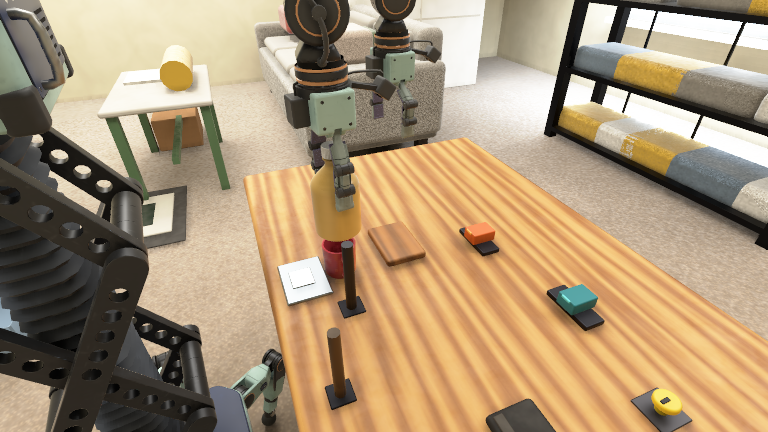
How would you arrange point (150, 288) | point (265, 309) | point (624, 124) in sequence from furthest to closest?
point (624, 124) > point (150, 288) > point (265, 309)

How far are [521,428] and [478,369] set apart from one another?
0.109 meters

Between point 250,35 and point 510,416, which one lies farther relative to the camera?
point 250,35

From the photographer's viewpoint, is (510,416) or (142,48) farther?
(142,48)

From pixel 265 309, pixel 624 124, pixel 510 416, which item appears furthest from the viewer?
pixel 624 124

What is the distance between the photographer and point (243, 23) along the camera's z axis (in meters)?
4.403

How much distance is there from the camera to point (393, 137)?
9.131 feet

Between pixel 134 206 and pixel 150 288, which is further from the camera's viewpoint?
pixel 150 288

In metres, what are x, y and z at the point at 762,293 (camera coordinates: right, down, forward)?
(1.719, 0.352, 1.795)

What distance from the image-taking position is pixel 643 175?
2.595m

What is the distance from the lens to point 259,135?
337.7 cm

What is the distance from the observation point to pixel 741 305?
1.735m

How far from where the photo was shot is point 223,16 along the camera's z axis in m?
4.298

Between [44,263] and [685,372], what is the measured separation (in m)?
0.964

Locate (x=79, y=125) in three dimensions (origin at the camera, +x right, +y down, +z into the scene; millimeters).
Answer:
(-2776, -825, 3603)

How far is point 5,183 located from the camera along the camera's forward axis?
449mm

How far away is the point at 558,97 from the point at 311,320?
305.0cm

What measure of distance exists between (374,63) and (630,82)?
8.542 ft

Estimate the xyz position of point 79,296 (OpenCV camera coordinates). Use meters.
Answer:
(-0.459, 0.121, 0.596)

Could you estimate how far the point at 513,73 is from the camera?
5004mm

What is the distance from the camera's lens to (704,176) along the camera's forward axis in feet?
7.575

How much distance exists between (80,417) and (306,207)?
599mm

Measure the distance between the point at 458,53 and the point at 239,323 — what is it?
374.0cm
